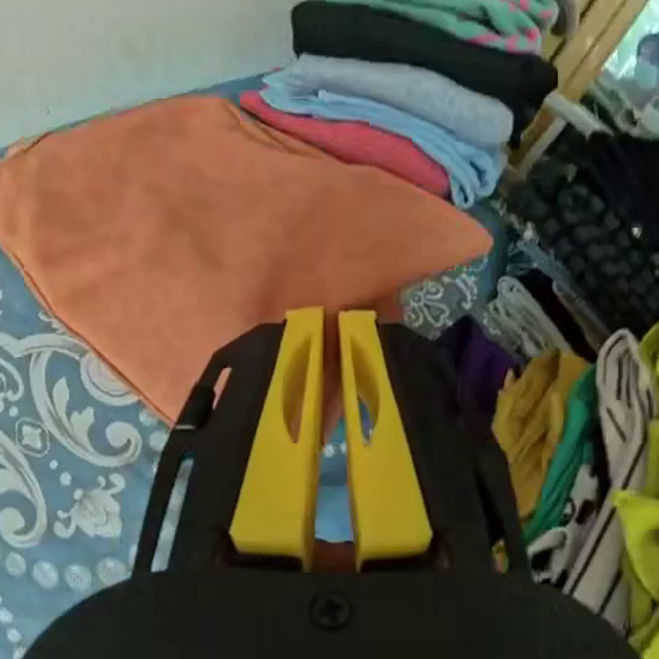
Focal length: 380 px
Operator: How far does the surface at x=493, y=47 lie from the point of view of this shot?
Robot: Around 461 millimetres.
Operator: between the surface at x=101, y=461 and the surface at x=584, y=120 which is further from camera
Robot: The surface at x=584, y=120 is farther.
Operator: I want to know how far the surface at x=123, y=518 is from the camera.
Robot: 257 millimetres or so.
Operator: how far is it the surface at x=101, y=461 to the surface at x=493, y=47
Robot: I'd say 735 millimetres.
